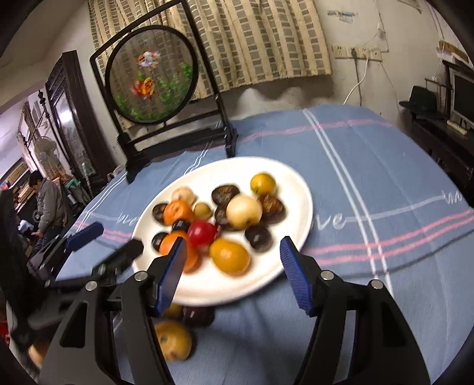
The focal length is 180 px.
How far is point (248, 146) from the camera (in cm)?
42.2
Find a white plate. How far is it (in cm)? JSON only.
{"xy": [206, 286], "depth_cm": 17.9}
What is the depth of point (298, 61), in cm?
65.6
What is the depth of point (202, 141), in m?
0.47
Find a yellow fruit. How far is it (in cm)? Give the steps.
Location: (231, 258)
Opposite edges: (209, 247), (248, 266)
Apparent size = √((248 - 209)² + (266 - 247)²) = 43 px
Actual size ≈ 4.3 cm
Distance = focal length × actual size / apparent size = 180 × 4.3 / 43 = 18.0 cm
